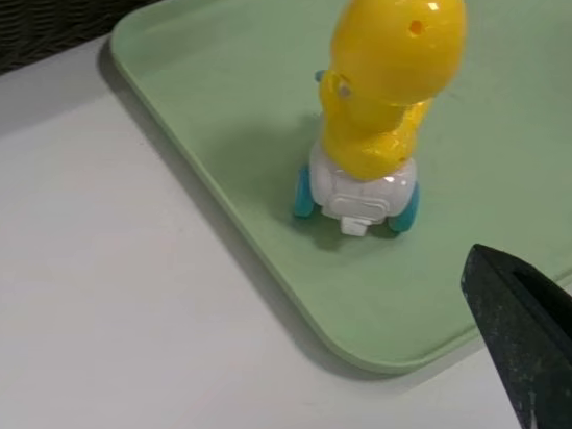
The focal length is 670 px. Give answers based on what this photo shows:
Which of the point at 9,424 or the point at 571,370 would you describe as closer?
the point at 571,370

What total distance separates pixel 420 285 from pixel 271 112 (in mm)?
127

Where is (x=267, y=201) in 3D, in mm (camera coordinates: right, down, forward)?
(-11, -6, 342)

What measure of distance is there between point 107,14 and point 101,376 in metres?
0.224

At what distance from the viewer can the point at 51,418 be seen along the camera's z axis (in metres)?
0.260

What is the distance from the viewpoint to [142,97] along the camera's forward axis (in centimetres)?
36.6

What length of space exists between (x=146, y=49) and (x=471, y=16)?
0.658 feet

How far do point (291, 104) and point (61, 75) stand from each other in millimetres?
134

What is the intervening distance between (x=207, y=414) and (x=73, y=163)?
0.155m

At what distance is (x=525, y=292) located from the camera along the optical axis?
0.114m

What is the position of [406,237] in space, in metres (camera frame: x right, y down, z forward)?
(0.056, 0.012, 0.339)

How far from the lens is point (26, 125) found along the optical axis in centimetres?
35.9

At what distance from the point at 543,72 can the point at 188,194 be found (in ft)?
0.728

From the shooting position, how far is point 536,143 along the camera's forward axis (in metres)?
0.389

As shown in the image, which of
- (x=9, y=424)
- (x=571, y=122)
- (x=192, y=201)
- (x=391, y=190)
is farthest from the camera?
(x=571, y=122)

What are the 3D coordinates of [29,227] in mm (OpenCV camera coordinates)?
(-126, 6, 317)

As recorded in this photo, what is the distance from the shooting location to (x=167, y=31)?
414mm

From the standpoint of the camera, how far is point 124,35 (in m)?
0.399

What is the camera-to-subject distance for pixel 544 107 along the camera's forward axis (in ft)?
1.335

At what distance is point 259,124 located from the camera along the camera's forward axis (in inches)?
14.74

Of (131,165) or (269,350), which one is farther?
(131,165)

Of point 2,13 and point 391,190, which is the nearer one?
point 391,190

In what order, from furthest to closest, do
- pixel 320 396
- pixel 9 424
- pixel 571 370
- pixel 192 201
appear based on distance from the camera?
pixel 192 201, pixel 320 396, pixel 9 424, pixel 571 370
